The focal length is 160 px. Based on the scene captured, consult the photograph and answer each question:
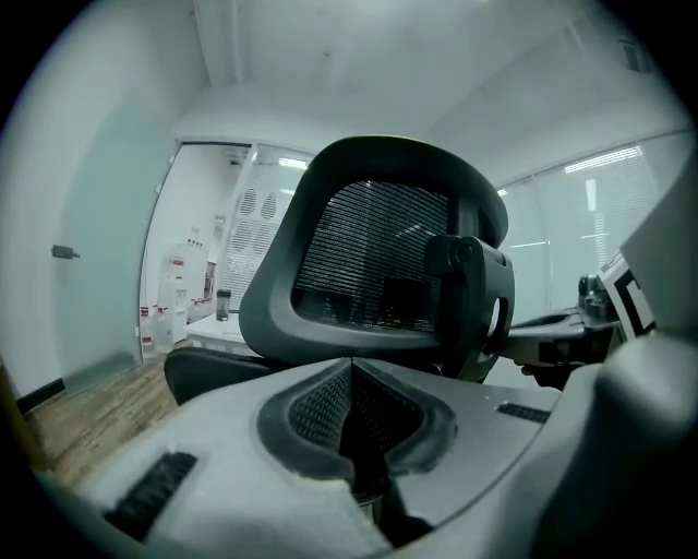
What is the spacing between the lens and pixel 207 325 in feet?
2.484

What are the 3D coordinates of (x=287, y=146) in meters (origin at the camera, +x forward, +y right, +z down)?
(1.358, -0.634, -1.349)

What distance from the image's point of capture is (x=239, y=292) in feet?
4.245

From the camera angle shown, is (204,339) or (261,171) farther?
(261,171)

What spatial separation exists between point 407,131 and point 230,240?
275.4 centimetres

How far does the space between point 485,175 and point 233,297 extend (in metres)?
3.148

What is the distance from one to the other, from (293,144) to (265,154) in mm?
313

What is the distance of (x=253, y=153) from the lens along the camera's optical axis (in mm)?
1276

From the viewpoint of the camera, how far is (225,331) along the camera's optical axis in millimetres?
759

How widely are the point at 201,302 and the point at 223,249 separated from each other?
6.563 ft

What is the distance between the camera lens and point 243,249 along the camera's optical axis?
1312mm

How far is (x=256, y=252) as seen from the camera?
4.429ft

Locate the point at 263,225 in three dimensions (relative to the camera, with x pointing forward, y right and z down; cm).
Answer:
(136.8, -78.6, -48.8)

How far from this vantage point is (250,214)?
1326 millimetres

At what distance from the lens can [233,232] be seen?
127.9 cm

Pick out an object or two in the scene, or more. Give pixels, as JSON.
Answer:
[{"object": "backrest", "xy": [370, 262]}]
